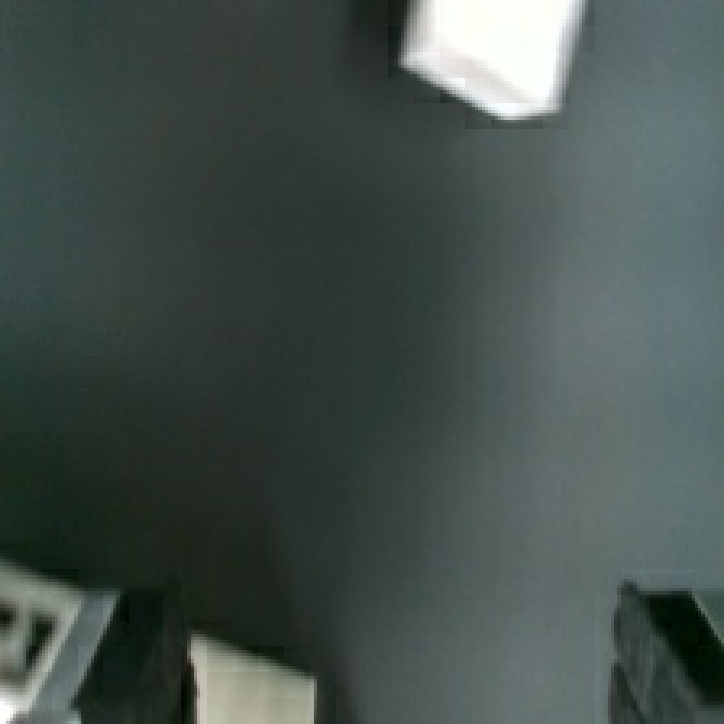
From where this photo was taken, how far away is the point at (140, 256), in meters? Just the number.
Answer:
0.14
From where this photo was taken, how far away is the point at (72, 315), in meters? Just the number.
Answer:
0.14
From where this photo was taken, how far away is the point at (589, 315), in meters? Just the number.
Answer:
0.15
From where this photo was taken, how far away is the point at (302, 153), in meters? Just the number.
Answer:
0.14
